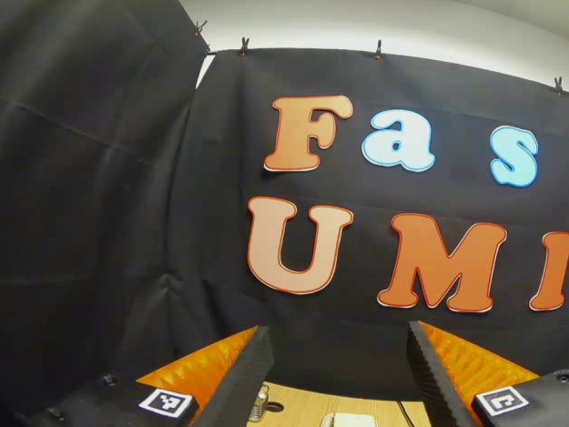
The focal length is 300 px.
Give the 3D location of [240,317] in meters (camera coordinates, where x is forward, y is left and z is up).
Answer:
(0.856, 0.146, -0.367)

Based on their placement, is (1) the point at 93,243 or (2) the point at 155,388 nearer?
(2) the point at 155,388

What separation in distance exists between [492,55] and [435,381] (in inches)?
101.99

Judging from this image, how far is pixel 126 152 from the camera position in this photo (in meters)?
0.704

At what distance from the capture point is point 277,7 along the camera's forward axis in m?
2.089

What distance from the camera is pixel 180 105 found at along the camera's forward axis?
0.909 metres

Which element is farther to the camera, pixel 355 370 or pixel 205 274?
pixel 205 274

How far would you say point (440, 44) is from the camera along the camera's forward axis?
164.4cm

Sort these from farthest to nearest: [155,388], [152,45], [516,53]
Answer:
[516,53]
[152,45]
[155,388]

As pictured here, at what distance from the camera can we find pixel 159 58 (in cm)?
77.3

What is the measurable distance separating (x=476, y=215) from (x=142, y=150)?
0.986 m

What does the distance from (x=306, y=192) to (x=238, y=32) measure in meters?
2.216

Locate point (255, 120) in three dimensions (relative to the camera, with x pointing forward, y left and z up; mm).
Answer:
(954, 109, 359)

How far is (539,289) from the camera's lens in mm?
602

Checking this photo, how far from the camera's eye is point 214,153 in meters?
0.947

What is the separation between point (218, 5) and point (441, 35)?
2291 mm

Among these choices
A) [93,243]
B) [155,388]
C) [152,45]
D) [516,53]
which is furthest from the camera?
[516,53]

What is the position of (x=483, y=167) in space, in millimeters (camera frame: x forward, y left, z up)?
(716, -595, 154)

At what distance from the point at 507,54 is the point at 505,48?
78mm

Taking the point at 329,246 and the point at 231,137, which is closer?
the point at 329,246

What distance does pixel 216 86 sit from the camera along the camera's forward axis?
98.1cm

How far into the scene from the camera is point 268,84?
0.980m

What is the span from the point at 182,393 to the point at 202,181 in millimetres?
888
